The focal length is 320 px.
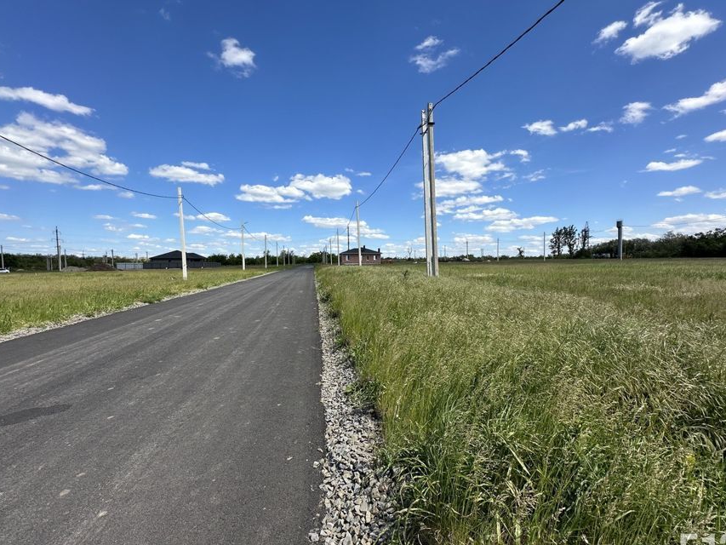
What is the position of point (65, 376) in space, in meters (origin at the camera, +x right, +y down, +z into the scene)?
(-4.56, 1.60, 4.87)

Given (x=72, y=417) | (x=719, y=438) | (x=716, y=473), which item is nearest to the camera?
(x=716, y=473)

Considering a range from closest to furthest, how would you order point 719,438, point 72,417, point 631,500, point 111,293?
point 631,500 < point 719,438 < point 72,417 < point 111,293

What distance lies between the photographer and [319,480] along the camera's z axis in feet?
8.45

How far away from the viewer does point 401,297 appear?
8.56m

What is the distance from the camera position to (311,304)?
44.1 feet

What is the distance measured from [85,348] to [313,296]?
10.5 m

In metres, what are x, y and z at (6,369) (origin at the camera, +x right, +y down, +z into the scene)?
(-5.89, 1.60, 5.25)

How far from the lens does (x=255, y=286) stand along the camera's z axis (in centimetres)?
2267

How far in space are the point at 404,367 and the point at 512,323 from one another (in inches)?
92.3

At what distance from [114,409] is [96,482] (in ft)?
5.05

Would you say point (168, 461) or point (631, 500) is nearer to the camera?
point (631, 500)

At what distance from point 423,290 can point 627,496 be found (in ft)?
25.7

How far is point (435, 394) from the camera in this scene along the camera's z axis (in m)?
3.10

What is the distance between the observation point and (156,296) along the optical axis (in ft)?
48.9

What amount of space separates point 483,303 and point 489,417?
15.2 feet

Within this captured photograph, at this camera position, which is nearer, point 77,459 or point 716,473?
point 716,473

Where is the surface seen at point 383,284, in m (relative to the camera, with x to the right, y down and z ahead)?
(0.73, 0.47, 11.73)

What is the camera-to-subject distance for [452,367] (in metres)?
3.57

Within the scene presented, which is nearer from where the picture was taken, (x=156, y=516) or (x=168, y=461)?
(x=156, y=516)

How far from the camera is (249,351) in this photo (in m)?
6.31

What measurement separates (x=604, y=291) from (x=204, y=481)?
14.4 meters

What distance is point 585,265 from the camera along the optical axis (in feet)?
145
